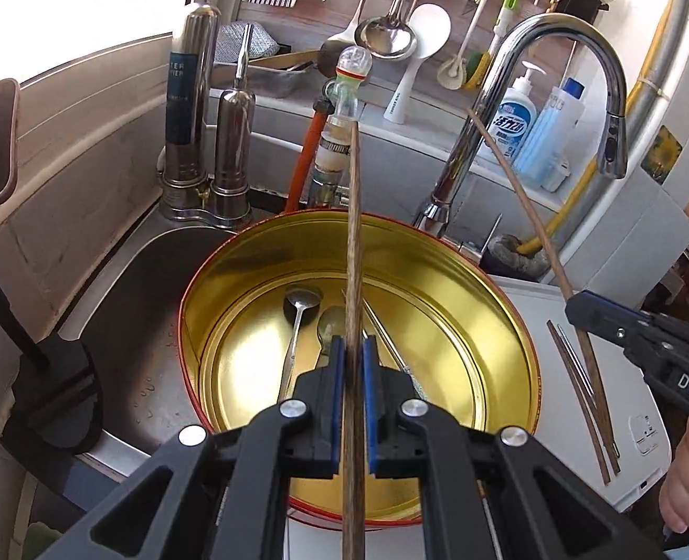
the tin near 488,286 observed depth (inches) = 11.3
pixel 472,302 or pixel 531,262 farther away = pixel 531,262
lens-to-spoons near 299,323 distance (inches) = 11.3
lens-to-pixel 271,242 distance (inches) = 11.4
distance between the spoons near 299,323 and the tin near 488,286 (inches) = 7.1
